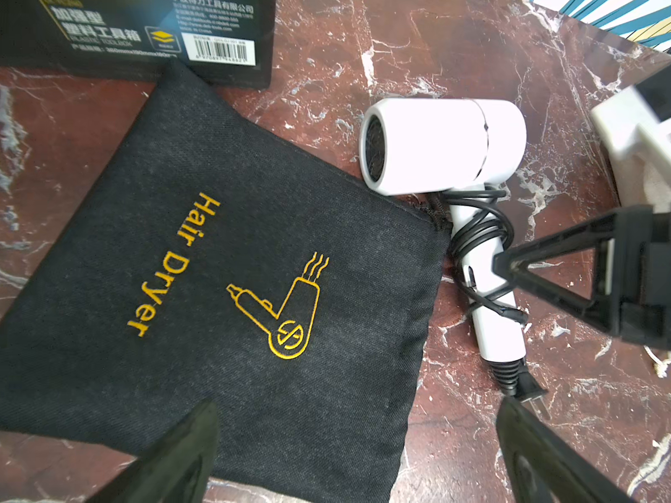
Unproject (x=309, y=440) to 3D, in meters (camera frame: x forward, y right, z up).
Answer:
(0.185, -0.016, -0.115)

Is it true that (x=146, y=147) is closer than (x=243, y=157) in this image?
Yes

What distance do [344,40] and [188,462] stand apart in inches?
12.28

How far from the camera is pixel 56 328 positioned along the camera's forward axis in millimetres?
162

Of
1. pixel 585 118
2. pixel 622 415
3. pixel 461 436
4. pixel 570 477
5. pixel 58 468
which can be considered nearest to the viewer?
pixel 570 477

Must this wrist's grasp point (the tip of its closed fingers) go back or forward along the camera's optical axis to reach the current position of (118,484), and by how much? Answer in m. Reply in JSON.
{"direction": "back", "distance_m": 0.029}

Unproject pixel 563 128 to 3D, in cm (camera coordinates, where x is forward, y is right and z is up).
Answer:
(32.0, 27.6, 13.9)

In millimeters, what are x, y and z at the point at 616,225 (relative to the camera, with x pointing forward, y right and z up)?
(137, 148, 13)

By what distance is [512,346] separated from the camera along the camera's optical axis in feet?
0.69

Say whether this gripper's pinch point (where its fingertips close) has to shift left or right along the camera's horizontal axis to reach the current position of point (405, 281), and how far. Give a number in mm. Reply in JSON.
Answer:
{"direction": "right", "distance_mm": 50}

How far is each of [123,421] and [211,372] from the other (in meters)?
0.05

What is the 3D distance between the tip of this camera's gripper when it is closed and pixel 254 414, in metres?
0.11

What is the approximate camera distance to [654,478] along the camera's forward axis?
0.25 metres

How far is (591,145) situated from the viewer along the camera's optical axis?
0.33 m

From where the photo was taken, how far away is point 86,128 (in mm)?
202

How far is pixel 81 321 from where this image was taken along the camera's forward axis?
0.17 metres

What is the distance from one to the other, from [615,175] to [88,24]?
501 mm

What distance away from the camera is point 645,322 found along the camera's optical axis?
127 mm

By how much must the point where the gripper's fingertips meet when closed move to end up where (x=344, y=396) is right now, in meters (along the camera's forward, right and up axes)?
(0.101, -0.001, -0.044)

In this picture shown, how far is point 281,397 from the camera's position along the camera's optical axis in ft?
0.61

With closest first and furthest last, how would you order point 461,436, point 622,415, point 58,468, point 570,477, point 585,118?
point 570,477 < point 58,468 < point 461,436 < point 622,415 < point 585,118

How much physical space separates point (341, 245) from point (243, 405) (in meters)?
0.12

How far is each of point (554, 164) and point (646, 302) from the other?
0.24 m

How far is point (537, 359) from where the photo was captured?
9.66 inches

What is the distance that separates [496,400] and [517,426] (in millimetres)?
185

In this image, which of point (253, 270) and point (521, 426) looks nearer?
point (521, 426)

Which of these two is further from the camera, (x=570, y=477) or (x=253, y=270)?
(x=253, y=270)
